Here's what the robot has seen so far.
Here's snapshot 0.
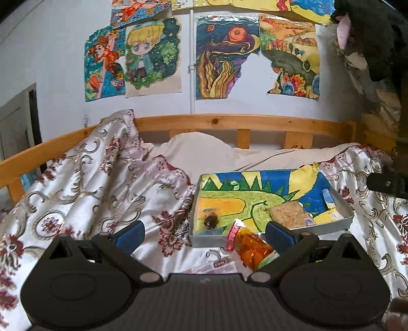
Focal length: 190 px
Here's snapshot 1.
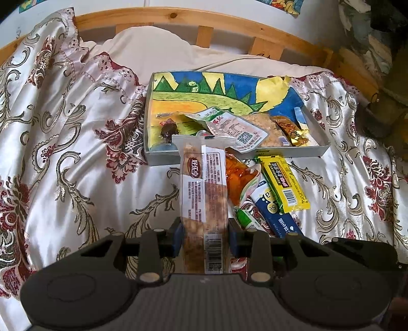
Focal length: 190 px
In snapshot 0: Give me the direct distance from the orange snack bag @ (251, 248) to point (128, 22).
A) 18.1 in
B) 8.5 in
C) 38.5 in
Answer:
C)
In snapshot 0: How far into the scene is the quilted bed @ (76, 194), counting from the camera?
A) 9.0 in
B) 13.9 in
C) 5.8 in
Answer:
B)
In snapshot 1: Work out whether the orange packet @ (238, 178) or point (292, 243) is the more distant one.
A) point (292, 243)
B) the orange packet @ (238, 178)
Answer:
B)
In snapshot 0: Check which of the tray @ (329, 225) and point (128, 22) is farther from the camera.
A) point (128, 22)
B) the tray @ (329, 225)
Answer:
A)
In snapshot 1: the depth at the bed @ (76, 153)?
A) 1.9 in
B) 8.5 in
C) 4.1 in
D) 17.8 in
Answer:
B)
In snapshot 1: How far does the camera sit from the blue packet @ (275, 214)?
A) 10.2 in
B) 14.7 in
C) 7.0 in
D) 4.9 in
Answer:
A)
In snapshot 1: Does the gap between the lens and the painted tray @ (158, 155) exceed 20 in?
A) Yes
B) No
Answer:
B)
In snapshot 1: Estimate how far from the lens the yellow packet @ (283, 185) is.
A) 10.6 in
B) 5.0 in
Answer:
A)
